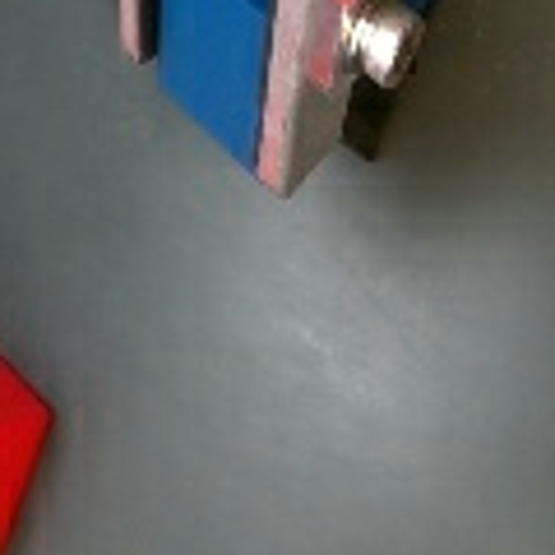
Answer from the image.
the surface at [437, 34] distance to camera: 23.8cm
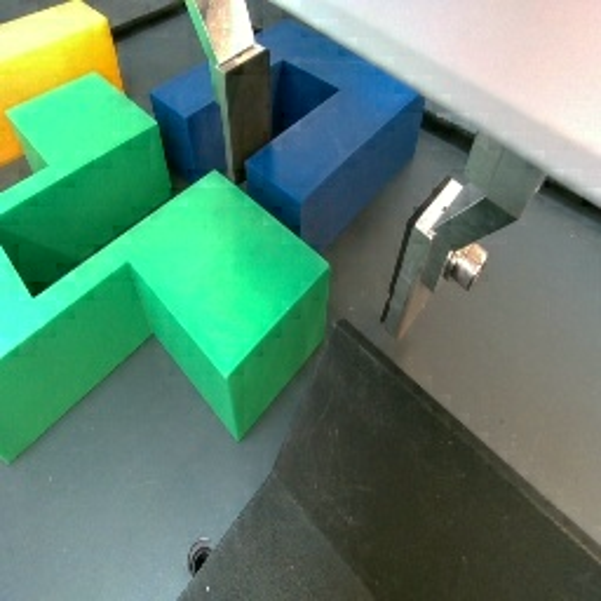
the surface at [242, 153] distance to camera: 16.7cm
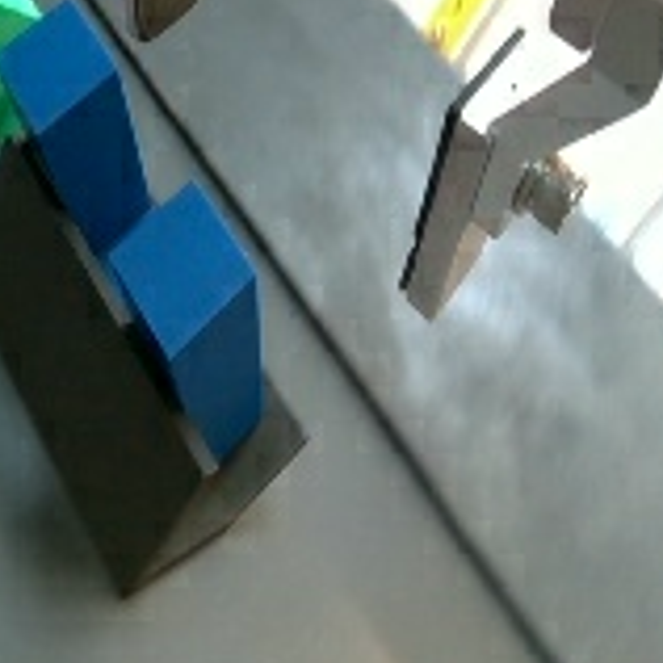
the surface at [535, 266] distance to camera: 46.6cm
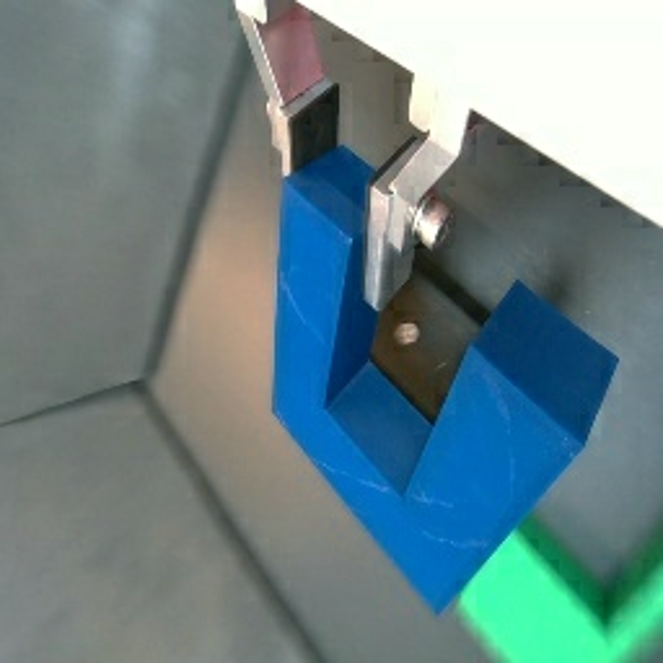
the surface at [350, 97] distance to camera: 26.1cm
